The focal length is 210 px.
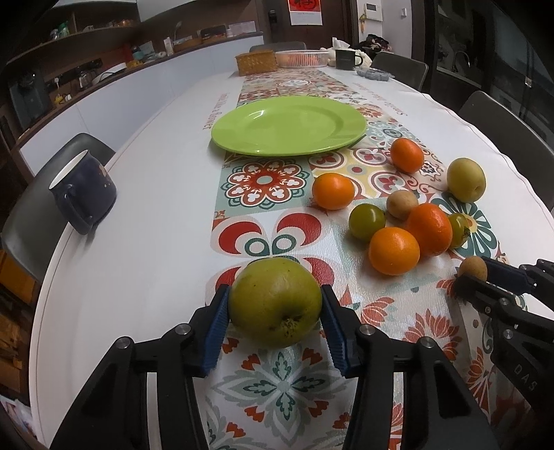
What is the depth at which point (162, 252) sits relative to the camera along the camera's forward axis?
171 millimetres

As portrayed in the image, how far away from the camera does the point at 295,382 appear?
101 millimetres

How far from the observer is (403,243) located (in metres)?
0.117

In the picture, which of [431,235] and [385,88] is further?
[385,88]

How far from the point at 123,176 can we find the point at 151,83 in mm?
1490

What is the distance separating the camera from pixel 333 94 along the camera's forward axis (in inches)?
15.33

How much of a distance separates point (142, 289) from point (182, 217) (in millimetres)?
80

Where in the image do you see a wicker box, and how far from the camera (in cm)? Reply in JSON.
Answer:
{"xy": [255, 62], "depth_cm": 63.7}

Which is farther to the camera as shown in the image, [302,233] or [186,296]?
[302,233]

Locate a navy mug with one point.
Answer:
(83, 194)

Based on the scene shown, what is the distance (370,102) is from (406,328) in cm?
43.7

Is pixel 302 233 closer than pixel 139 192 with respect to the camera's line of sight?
Yes

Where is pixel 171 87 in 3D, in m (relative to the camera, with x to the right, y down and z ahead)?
(-0.928, -1.326, 1.404)

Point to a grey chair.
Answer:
(31,208)

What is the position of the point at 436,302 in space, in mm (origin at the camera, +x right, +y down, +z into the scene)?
(116, 48, 114)

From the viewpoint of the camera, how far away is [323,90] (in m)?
0.416

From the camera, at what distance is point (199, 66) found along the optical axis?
4.355 feet

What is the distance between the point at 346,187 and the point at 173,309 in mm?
162

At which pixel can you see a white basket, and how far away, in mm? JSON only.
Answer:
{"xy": [301, 59], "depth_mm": 657}

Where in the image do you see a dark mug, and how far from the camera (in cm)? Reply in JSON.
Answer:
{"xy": [346, 59], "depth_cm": 60.1}

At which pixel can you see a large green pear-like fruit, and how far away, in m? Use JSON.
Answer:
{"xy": [274, 306], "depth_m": 0.089}

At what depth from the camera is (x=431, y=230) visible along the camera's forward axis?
0.380 feet

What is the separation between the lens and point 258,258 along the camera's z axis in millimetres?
156
